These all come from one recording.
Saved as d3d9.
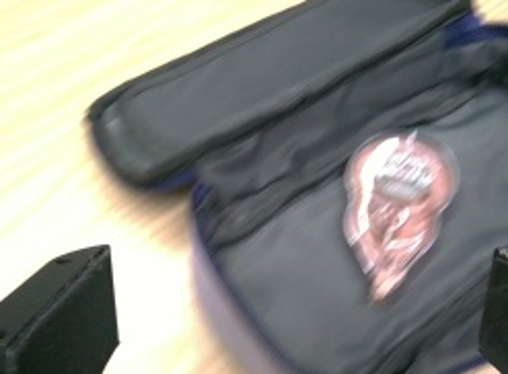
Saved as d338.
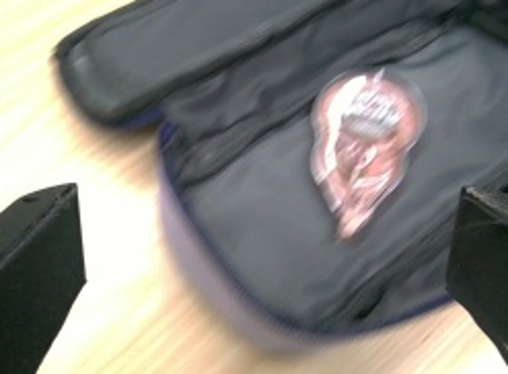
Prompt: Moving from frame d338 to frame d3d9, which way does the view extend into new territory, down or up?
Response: up

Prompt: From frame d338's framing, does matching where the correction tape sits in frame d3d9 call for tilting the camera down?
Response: no

